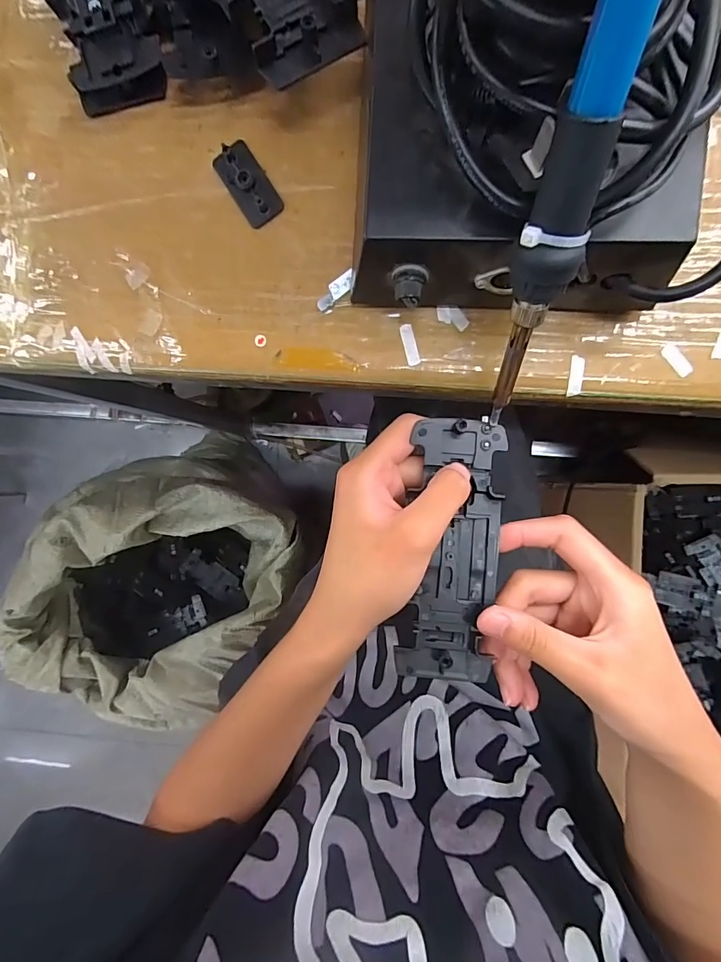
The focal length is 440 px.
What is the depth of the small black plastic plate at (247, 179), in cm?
22.2
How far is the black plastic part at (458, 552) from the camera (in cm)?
22.0
